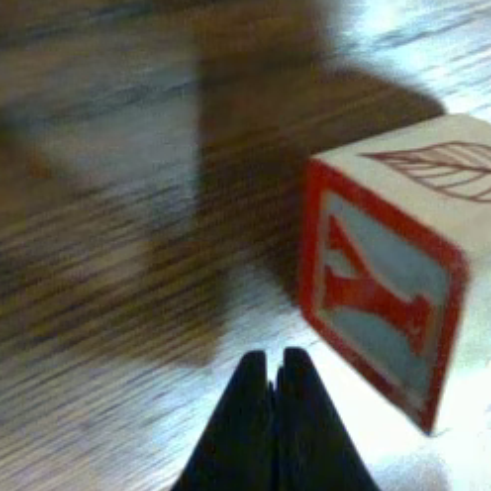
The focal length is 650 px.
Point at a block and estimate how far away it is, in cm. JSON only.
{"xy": [440, 200], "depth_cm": 8.0}
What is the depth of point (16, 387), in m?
0.077
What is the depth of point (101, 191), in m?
0.073
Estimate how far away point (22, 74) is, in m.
0.063
